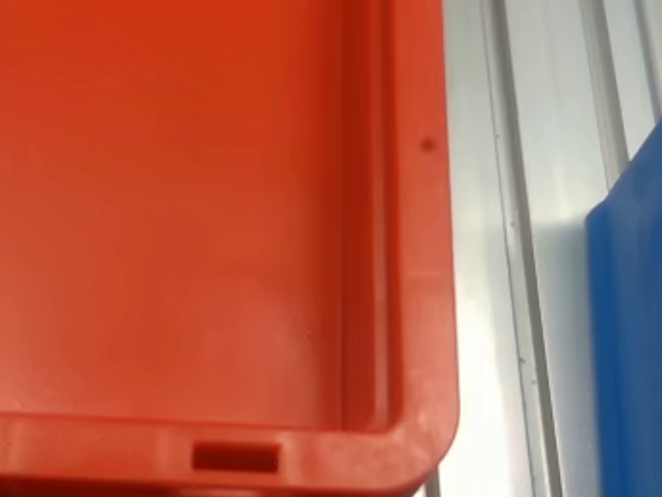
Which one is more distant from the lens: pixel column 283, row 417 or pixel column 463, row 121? Pixel column 463, row 121.
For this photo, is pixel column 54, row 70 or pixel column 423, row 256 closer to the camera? Pixel column 423, row 256.
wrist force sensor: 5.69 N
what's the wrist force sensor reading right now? the wrist force sensor reads 5.69 N.
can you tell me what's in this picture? a close-up of the corner of a red plastic bin on a silvery grooved surface, with part of a blue plastic object at the right edge.
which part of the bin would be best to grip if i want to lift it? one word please rim
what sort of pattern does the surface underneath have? it has long, parallel grooves running along it.
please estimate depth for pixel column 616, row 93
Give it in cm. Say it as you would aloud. Forty-four centimetres.
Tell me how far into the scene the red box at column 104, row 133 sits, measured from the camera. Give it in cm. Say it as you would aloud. Forty-one centimetres.
